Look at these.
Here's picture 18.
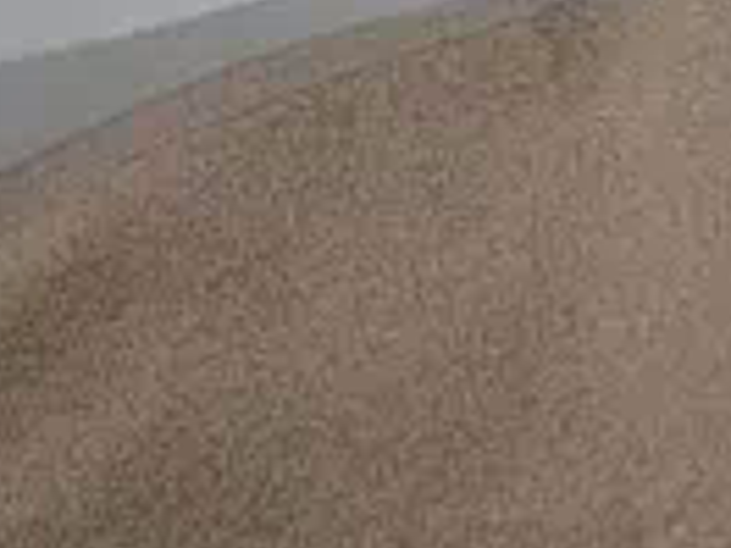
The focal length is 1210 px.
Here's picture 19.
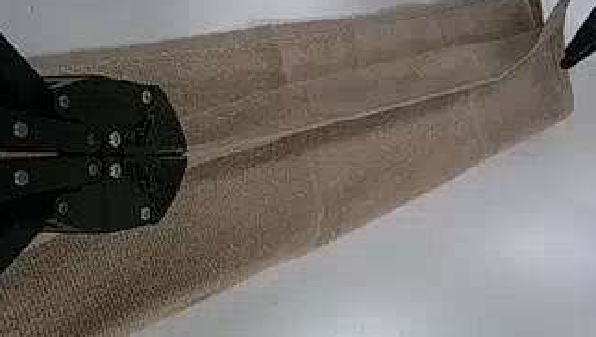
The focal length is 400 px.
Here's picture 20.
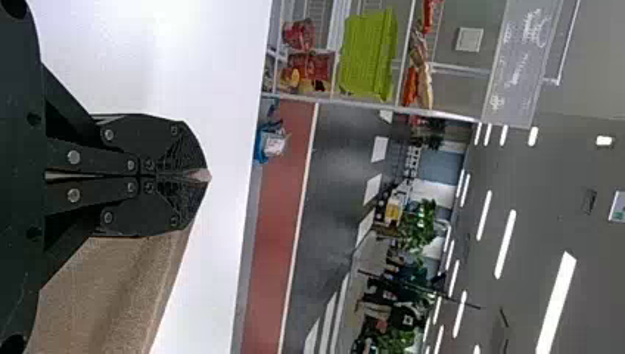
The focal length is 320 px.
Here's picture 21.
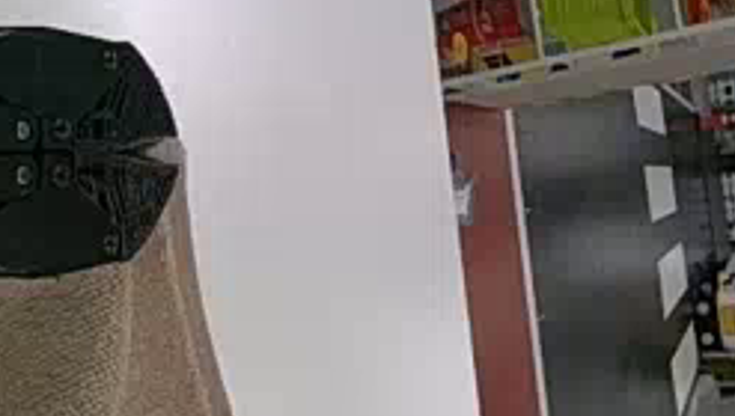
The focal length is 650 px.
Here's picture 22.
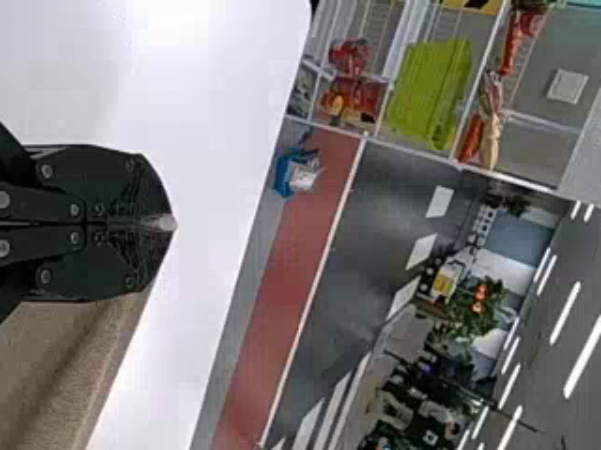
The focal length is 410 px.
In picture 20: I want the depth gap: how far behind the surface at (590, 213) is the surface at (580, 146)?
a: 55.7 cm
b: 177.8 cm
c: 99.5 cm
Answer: a
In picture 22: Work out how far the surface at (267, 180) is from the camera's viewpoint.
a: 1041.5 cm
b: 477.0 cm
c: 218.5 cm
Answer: c
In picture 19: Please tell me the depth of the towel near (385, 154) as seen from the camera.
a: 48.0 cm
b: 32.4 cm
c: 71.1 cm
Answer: b
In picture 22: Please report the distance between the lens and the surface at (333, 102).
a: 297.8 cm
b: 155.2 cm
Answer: b
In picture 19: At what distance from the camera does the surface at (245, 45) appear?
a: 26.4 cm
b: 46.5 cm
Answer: a
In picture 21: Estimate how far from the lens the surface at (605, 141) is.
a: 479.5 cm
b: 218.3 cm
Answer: a
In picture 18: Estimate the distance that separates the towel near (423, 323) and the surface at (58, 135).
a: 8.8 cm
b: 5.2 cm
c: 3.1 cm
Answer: a
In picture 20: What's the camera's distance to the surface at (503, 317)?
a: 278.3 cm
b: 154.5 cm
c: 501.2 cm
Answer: c
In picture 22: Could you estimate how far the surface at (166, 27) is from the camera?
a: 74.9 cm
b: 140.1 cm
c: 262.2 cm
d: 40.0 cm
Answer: d
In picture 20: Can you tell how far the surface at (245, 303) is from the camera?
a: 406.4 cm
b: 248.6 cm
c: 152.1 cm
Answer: b
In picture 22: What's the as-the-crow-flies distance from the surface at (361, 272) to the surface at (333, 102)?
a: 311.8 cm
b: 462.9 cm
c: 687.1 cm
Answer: a
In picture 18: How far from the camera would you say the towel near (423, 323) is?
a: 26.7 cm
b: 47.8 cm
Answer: a
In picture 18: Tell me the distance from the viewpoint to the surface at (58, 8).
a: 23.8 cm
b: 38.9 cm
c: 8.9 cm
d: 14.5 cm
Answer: a
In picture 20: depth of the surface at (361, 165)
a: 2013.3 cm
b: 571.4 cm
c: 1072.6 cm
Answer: b
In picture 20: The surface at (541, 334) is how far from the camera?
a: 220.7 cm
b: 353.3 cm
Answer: b
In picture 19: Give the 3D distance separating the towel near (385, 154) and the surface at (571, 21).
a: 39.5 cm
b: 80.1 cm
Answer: a
